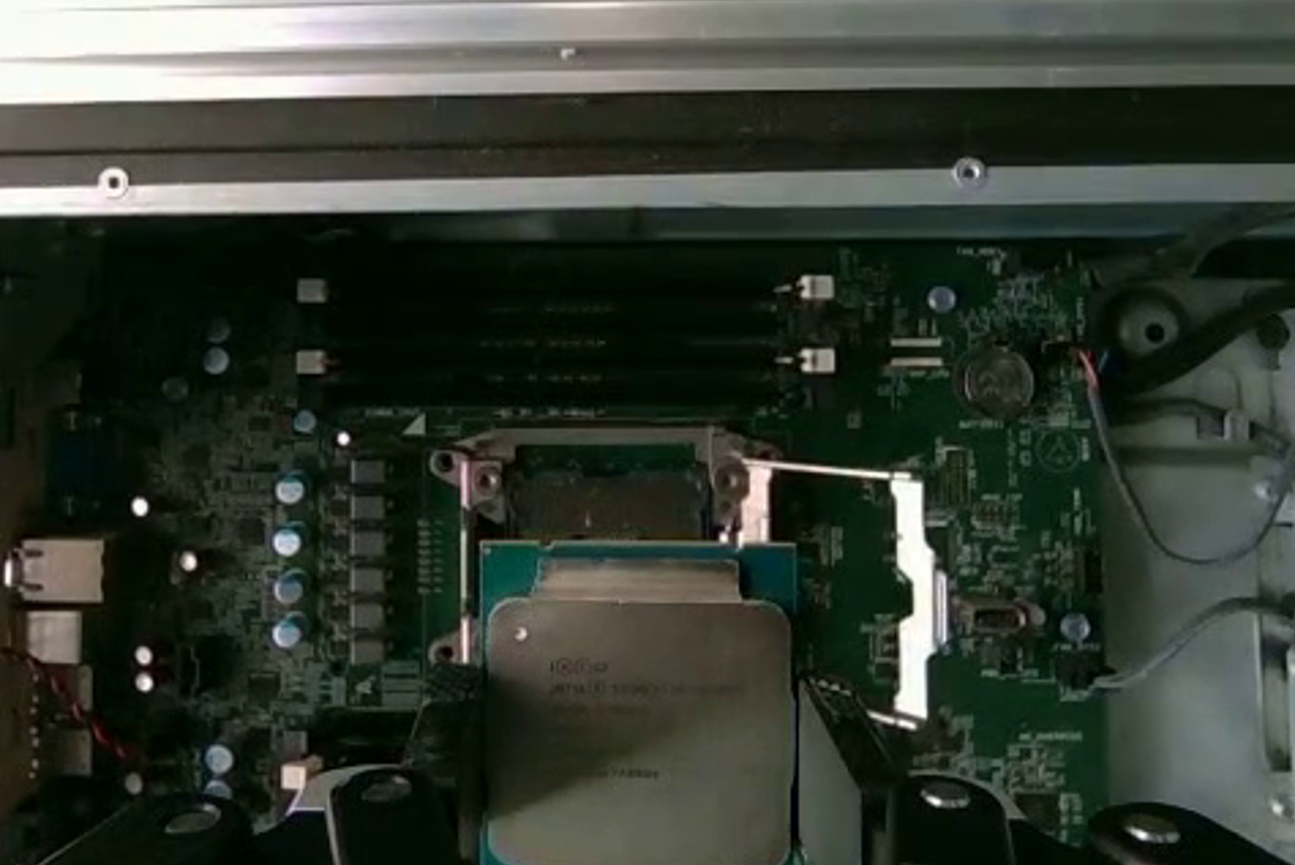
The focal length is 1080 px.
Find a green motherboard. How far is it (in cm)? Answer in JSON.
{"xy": [271, 421], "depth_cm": 32.1}
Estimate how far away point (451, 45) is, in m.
0.348
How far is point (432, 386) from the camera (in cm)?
31.9
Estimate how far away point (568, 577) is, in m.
0.156
